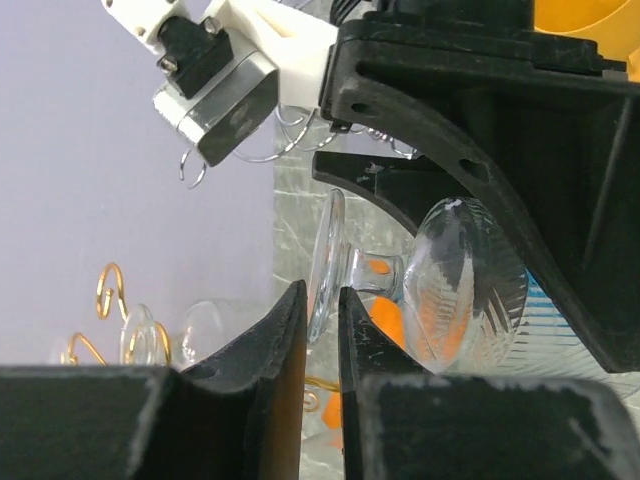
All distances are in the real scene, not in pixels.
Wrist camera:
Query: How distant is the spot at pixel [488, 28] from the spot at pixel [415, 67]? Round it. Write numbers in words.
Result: four centimetres
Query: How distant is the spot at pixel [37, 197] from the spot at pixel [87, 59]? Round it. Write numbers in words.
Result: twenty centimetres
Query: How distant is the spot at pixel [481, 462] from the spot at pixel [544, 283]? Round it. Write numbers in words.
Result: ten centimetres
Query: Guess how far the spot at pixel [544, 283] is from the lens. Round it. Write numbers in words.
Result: twelve centimetres
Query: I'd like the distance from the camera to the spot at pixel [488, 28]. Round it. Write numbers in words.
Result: twelve centimetres
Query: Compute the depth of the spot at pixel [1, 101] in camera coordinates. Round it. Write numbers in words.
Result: fifty-two centimetres
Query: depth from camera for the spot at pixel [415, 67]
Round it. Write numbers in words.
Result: ten centimetres
